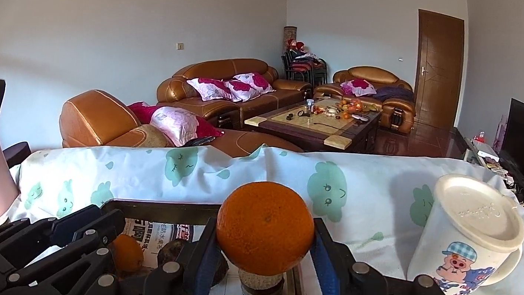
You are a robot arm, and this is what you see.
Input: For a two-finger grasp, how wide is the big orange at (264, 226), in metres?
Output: About 0.044 metres
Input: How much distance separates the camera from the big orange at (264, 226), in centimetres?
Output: About 9.3 centimetres
